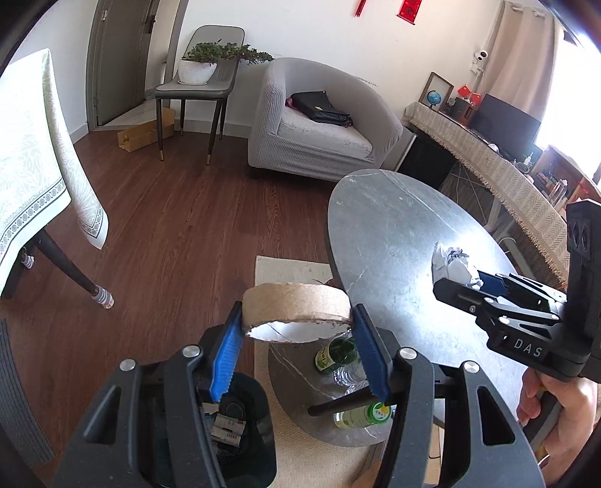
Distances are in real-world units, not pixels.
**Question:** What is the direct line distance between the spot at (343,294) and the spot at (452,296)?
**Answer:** It's about 9.8 centimeters.

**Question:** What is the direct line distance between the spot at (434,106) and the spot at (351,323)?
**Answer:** It's about 189.3 centimeters.

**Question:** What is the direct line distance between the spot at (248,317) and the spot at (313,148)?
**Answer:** It's about 102.6 centimeters.

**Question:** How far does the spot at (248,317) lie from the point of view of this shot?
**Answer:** It's roughly 10.1 centimeters from the lens.

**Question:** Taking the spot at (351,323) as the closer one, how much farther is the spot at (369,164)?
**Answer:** Just about 98.7 centimeters.

